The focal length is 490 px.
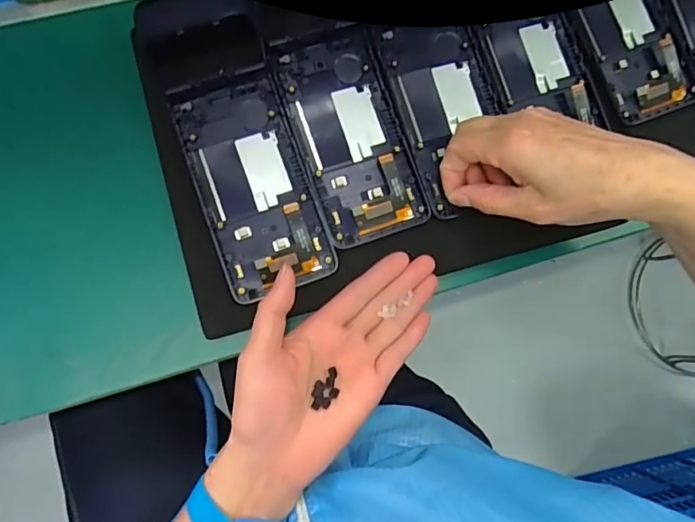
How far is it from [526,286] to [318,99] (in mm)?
807

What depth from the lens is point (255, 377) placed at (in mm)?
311

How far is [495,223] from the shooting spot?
1.231ft

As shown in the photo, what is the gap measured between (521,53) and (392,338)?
0.250 meters

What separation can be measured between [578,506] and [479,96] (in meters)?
0.290

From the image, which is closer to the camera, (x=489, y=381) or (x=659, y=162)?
(x=659, y=162)

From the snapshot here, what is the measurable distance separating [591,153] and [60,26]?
1.293ft

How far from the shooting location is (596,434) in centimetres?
108.8

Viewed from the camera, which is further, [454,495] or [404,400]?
[404,400]

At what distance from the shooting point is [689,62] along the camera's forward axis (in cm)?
40.3

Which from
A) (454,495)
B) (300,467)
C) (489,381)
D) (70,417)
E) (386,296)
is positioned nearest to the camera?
(454,495)

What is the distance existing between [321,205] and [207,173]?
87 millimetres

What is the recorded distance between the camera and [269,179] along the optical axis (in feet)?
1.201

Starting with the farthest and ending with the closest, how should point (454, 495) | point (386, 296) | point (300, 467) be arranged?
point (386, 296), point (300, 467), point (454, 495)

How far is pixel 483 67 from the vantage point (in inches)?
15.34

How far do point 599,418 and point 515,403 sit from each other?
200 mm

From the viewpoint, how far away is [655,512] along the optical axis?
0.791ft

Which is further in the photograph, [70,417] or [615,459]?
[615,459]

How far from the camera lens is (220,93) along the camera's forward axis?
14.52 inches

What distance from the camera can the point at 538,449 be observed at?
106.4cm

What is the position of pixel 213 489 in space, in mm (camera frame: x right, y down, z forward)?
(-86, 147, 316)

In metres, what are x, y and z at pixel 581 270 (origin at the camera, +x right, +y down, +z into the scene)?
(0.508, 0.022, 1.065)

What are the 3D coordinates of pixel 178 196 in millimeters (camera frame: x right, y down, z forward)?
(-125, -48, 363)
